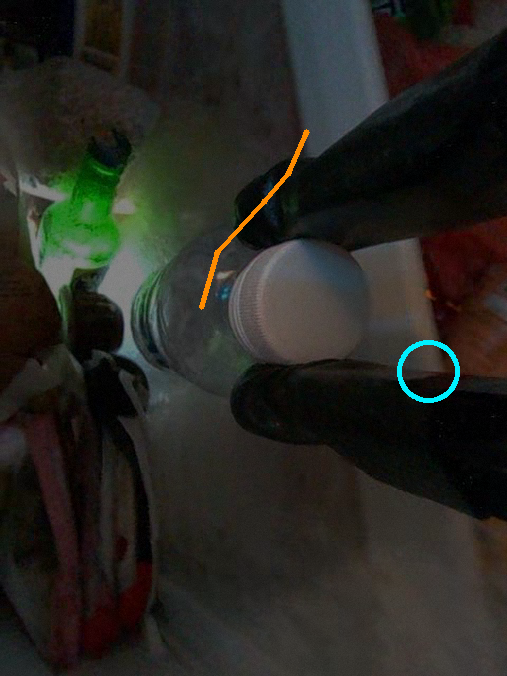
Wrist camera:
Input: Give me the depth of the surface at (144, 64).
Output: 33 centimeters
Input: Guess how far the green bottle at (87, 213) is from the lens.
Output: 35 centimeters
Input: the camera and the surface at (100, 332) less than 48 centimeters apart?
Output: yes
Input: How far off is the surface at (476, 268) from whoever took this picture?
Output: 29 centimeters
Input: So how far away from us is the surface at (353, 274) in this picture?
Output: 8 centimeters
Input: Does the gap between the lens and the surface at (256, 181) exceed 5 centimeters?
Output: yes
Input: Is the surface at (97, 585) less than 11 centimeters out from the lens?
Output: no
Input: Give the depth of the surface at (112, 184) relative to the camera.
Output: 33 centimeters
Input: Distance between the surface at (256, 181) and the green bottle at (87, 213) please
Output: 30 centimeters
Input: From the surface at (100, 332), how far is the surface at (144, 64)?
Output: 21 centimeters
